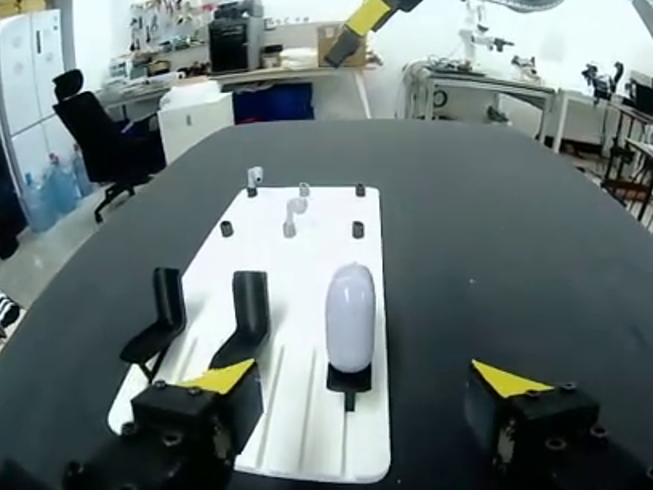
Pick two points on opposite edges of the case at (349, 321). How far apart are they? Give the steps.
Physical size ≈ 2.2 cm
Endpoints: (325, 321), (375, 321)
Apparent size = 375 - 325 = 50 px
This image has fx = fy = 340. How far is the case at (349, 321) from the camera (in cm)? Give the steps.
Depth = focal length * physical size / apparent size = 340 * 2.2 / 50 = 15.0 cm
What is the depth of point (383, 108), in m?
2.895
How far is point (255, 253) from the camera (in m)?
0.269
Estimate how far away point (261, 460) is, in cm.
13.0
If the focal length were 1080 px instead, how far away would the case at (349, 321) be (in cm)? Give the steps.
Depth = focal length * physical size / apparent size = 1080 * 2.2 / 50 = 47.5 cm
